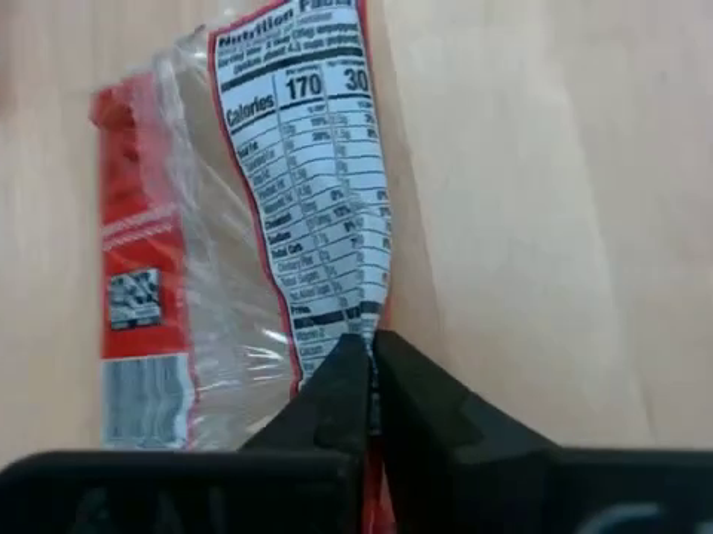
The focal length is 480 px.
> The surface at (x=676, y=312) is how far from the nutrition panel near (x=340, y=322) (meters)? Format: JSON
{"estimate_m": 0.087}
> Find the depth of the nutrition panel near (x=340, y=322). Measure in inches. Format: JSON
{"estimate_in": 4.3}
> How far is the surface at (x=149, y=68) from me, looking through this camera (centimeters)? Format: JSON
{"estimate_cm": 13.6}
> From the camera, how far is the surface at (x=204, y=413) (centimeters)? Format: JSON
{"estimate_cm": 12.5}
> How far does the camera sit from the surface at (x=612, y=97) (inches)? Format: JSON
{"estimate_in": 5.5}
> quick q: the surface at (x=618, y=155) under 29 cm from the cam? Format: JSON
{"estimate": true}
